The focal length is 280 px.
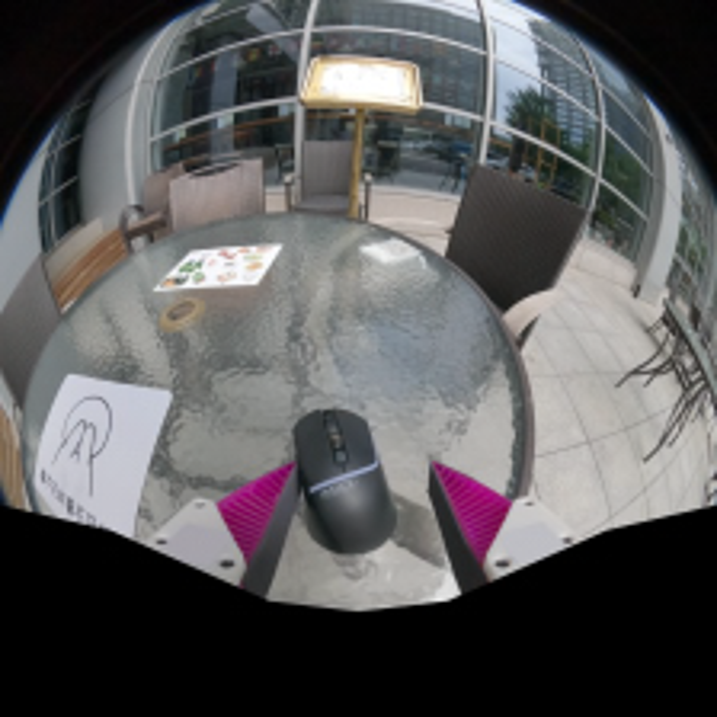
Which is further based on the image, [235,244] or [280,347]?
[235,244]

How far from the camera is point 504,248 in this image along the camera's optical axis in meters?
0.89

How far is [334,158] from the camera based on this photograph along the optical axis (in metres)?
1.90

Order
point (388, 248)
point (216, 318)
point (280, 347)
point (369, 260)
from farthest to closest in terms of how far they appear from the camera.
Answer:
point (388, 248), point (369, 260), point (216, 318), point (280, 347)

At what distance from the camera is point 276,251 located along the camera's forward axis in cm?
47.0

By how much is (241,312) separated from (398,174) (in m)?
2.88

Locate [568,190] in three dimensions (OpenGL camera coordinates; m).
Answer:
(2.602, 2.080, -2.195)

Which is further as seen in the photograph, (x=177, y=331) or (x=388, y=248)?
(x=388, y=248)

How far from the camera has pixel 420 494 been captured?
7.69 inches

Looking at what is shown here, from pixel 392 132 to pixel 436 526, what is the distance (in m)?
3.13

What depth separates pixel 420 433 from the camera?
0.767 feet

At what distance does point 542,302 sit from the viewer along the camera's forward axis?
0.60 meters

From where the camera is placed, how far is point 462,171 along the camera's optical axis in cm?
235.7

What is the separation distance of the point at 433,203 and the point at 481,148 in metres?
0.82

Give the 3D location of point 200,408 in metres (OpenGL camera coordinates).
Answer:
(-0.153, -0.049, -0.235)

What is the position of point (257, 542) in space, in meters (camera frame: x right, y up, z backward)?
(-0.037, -0.067, -0.080)

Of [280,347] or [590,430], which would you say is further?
[590,430]

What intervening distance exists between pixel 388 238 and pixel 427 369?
0.35 metres

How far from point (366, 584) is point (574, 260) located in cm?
418.5

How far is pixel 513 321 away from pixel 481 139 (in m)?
2.57

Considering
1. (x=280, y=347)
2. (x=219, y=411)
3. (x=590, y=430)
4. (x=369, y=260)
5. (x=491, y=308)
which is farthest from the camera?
(x=590, y=430)

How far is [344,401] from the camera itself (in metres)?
0.25

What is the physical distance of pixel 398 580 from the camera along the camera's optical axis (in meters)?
0.15
